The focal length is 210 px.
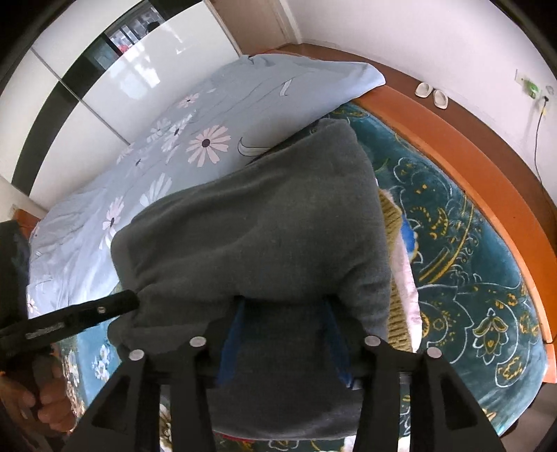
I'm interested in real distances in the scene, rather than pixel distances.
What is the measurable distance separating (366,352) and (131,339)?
16.8cm

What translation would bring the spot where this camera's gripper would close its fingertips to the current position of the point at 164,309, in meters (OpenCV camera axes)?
(-0.084, 0.011, 0.001)

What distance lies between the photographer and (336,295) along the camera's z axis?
0.10 m

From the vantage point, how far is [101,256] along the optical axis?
1.771ft

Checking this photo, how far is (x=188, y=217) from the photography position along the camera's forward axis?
0.14 metres

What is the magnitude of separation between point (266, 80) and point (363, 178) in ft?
2.08

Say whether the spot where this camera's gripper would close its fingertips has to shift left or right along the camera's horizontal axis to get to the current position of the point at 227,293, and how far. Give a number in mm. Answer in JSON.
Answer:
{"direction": "left", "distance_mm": 32}

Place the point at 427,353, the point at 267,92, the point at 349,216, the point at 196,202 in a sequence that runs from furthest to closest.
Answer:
the point at 267,92 → the point at 196,202 → the point at 349,216 → the point at 427,353

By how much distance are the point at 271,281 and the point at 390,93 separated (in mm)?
572

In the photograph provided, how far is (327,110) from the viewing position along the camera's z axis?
1.455 feet

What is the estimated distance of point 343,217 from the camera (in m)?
0.10

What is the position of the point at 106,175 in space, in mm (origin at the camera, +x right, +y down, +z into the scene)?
(-959, -365, 836)

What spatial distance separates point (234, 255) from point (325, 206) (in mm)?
55

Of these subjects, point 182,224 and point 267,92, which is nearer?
point 182,224

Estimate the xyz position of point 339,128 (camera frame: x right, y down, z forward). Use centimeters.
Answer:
(3.8, -7.4, 12.3)

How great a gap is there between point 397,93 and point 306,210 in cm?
54.0

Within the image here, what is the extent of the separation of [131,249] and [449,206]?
43.0 centimetres

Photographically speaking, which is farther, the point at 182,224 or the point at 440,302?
the point at 440,302

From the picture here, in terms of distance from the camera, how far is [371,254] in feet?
0.31

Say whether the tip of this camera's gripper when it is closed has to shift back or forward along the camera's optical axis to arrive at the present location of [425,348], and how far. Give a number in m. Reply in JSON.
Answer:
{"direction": "forward", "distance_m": 0.079}

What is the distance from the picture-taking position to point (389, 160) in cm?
34.3

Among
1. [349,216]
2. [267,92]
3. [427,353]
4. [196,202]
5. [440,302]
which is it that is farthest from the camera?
[267,92]

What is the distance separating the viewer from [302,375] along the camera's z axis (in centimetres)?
9.8

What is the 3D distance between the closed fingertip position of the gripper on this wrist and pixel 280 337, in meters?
0.03

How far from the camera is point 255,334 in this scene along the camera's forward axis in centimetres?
11.0

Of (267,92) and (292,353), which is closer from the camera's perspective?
(292,353)

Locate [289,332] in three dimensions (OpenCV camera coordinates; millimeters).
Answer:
(4, 48, 106)
